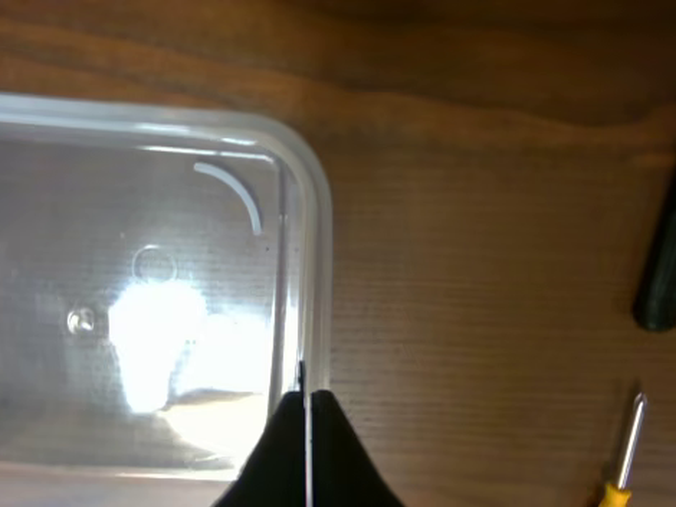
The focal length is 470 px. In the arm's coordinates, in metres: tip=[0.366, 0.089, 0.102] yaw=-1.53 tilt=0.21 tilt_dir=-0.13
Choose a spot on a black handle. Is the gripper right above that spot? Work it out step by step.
Black handle: at (673, 252)
Going straight down, the gripper lands at: (298, 280)
Offset right in the image ≈ 0.161 m
Offset up in the image ≈ 0.014 m
Image right, in the arm's axes = (cos(yaw), sin(yaw)) = (cos(-1.53), sin(-1.53)) = (0.041, -0.999)
Image up, in the arm's axes = (-sin(yaw), cos(yaw)) = (0.999, 0.041)
Move = offset right * image right + offset up * image up = 0.161 * (0.041, -0.999) + 0.014 * (0.999, 0.041) = (0.021, -0.160) m
New position = tip + move = (0.366, 0.089) + (0.021, -0.160) = (0.387, -0.071) m
Length of the move = sqrt(0.021^2 + (-0.160)^2) = 0.161 m
Lined up (within 0.02 m)? 0.161 >= 0.02, so no
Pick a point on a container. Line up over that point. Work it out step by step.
Container: at (91, 239)
Going straight down, the gripper lands at: (298, 280)
Offset right in the image ≈ -0.088 m
Offset up in the image ≈ 0.018 m
Image right, in the arm's axes = (cos(yaw), sin(yaw)) = (cos(-1.53), sin(-1.53)) = (0.041, -0.999)
Image up, in the arm's axes = (-sin(yaw), cos(yaw)) = (0.999, 0.041)
Move = offset right * image right + offset up * image up = -0.088 * (0.041, -0.999) + 0.018 * (0.999, 0.041) = (0.014, 0.089) m
New position = tip + move = (0.366, 0.089) + (0.014, 0.089) = (0.380, 0.178) m
Length of the move = sqrt(0.014^2 + 0.089^2) = 0.090 m
Lined up before the move (within 0.02 m)? 0.090 >= 0.02, so no
